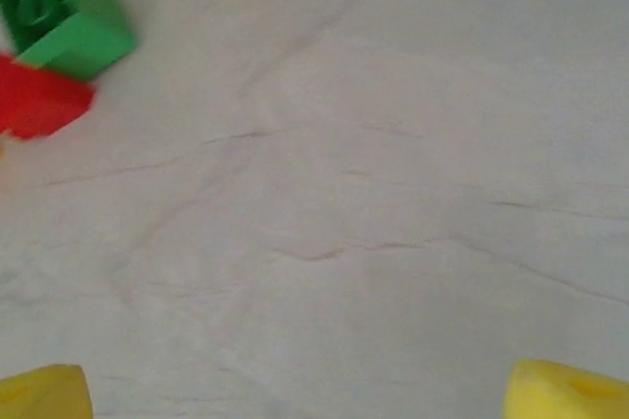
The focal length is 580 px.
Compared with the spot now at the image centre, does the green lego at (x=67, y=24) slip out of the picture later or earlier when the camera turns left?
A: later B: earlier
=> A
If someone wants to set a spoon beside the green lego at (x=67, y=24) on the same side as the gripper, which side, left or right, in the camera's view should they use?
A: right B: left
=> A
